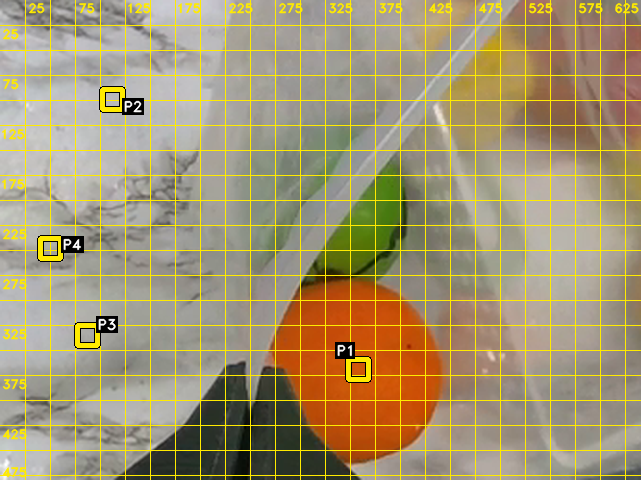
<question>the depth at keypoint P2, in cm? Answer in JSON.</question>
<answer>{"value_cm": 39.2}</answer>
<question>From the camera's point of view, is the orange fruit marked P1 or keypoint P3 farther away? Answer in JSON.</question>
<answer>{"value": "keypoint P3"}</answer>
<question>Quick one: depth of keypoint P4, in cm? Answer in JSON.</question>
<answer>{"value_cm": 38.2}</answer>
